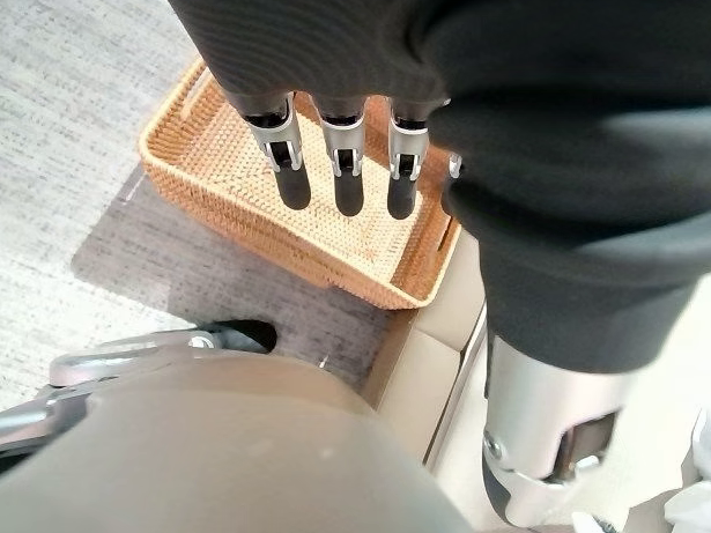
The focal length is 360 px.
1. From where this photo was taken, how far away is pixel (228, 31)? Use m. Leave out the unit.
0.076
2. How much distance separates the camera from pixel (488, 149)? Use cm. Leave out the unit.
5.3
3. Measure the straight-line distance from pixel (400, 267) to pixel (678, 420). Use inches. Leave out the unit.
14.2
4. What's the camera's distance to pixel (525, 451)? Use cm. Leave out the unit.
7.4
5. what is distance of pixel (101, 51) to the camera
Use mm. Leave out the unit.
605
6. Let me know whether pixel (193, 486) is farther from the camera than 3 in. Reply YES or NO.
YES
